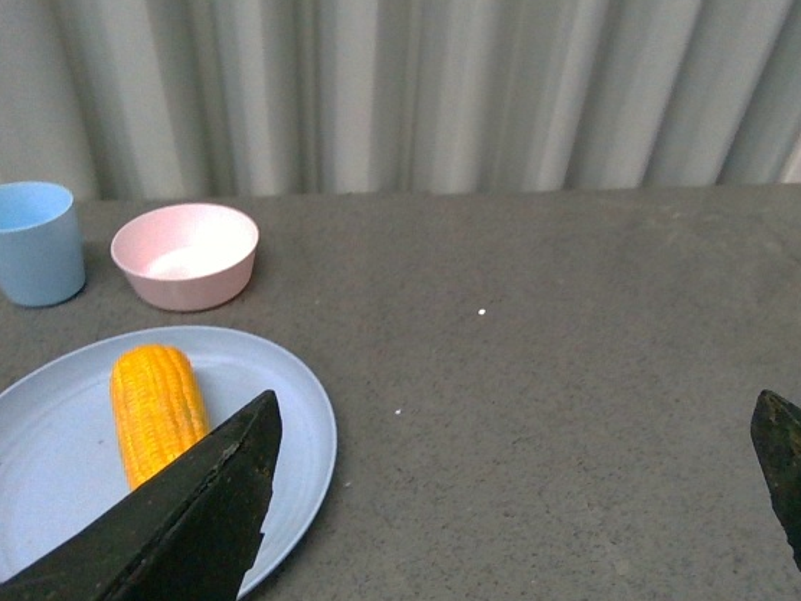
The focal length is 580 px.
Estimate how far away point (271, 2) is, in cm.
56.4
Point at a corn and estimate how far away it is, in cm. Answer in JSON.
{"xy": [159, 407], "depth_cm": 34.3}
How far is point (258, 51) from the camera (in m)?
0.585
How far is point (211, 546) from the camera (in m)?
0.077
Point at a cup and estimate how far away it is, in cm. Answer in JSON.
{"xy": [41, 244], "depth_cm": 43.6}
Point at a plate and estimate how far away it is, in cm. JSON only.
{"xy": [59, 464], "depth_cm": 35.0}
